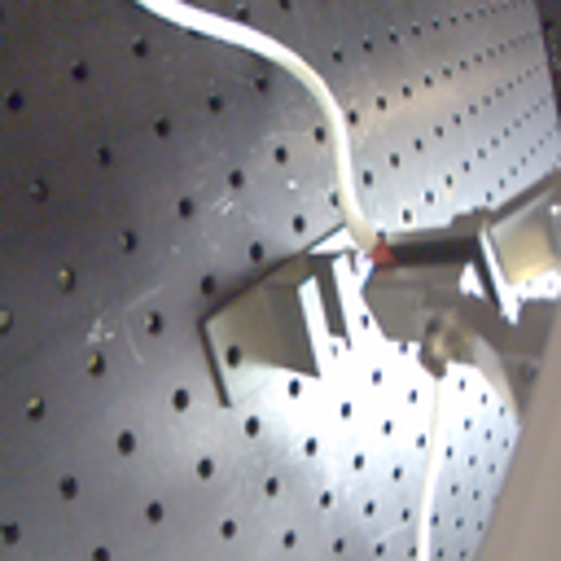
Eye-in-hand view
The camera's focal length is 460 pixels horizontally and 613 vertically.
Q: At what distance from the camera does pixel 273,344 appear? Reply in plain English.
A: In this image, the depth of pixel 273,344 is roughly 190 millimetres.
Q: Camera distance of the fixture at 282,322? Reply in plain English.
A: Measured from the camera, the fixture at 282,322 is 183 millimetres away.
Q: Roughly how far is the fixture at 282,322 from pixel 287,37 in the actual scene? Reply in plain English.
A: The fixture at 282,322 and pixel 287,37 sit about 96 millimetres from each other.
Q: distance camera pixel 252,208
Reply in plain English.
A: Pixel 252,208 sits 187 millimetres from the camera.
Q: Guess how far pixel 287,37 is from the lens. Reply in plain English.
A: Seen from the camera, pixel 287,37 lies at a depth of 197 millimetres.
